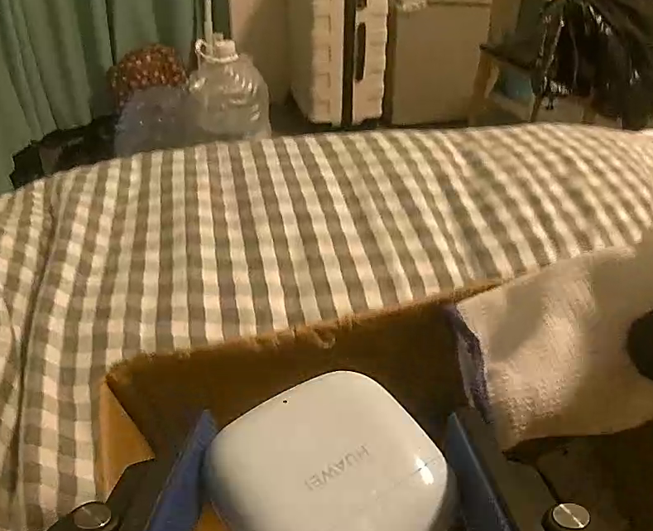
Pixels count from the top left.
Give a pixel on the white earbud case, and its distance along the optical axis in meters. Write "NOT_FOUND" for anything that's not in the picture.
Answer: x=329, y=489, 0.10 meters
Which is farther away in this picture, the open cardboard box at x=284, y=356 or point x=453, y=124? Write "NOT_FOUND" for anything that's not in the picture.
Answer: Point x=453, y=124.
